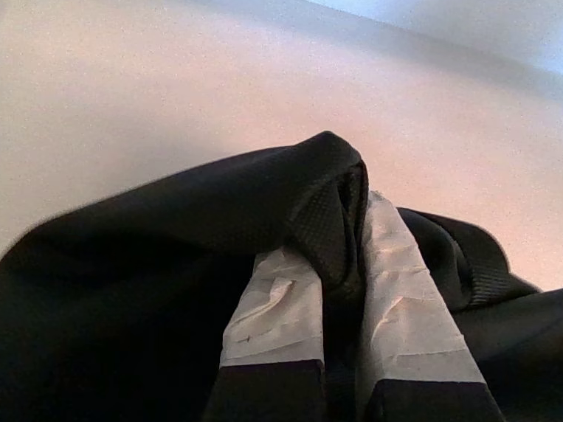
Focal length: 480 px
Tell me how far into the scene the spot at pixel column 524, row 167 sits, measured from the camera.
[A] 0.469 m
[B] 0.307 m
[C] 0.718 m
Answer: [A] 0.469 m
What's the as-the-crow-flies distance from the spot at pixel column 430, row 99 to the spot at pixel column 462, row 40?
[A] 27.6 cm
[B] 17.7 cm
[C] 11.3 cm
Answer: [C] 11.3 cm
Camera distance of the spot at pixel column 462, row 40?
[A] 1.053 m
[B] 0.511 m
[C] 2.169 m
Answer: [B] 0.511 m
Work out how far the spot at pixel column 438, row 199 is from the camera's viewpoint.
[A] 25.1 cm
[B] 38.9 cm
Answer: [B] 38.9 cm
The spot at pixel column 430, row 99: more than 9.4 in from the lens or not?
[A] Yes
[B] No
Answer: [A] Yes
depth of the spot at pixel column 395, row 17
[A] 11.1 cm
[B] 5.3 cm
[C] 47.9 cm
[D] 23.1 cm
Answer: [C] 47.9 cm
